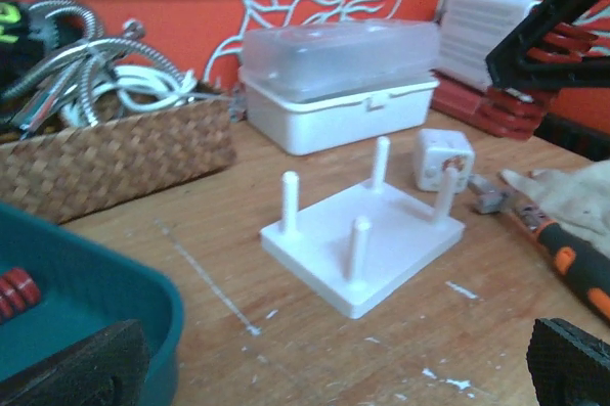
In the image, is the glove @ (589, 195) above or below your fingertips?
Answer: Above
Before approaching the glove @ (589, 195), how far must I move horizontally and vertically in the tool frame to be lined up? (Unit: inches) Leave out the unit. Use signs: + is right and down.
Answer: 10.9, 4.5
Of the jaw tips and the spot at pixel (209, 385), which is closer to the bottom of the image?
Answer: The spot at pixel (209, 385)
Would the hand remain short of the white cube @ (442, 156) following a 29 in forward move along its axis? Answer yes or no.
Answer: No
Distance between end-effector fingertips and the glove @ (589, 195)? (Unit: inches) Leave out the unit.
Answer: 17.4
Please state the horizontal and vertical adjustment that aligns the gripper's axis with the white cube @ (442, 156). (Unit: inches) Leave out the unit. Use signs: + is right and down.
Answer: 4.5, 3.0
